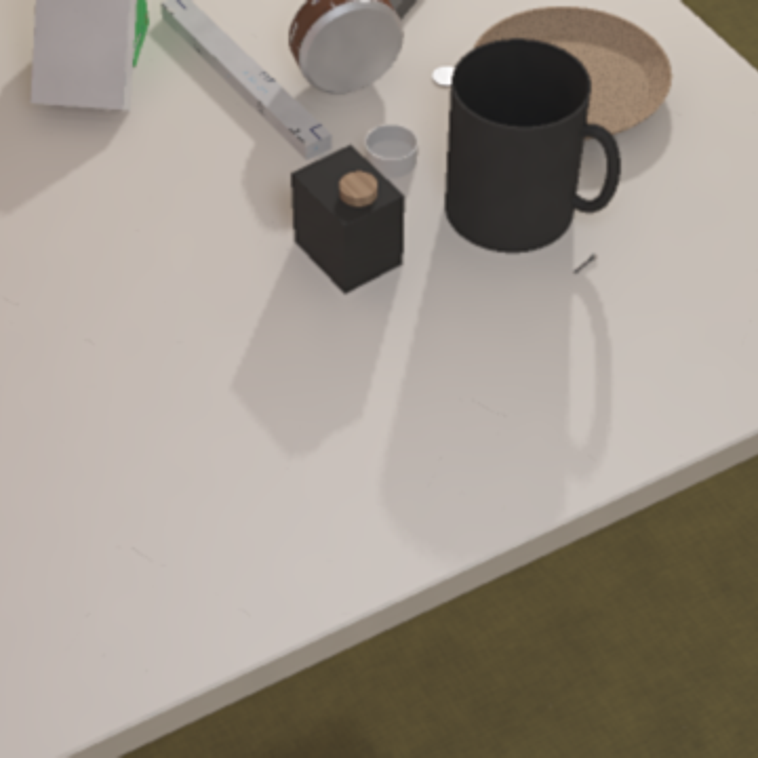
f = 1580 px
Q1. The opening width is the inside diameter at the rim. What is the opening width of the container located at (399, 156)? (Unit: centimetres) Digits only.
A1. 4

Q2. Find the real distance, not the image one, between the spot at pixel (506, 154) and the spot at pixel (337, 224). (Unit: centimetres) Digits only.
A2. 12

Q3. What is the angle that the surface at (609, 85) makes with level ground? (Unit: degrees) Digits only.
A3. 0

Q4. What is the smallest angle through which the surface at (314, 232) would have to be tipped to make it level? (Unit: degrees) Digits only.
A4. 90

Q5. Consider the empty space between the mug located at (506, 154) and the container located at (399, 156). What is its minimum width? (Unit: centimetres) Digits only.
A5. 3

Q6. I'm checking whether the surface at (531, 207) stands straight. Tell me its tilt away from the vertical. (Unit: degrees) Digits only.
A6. 0

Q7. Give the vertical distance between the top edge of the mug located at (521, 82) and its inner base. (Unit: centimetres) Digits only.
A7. 11

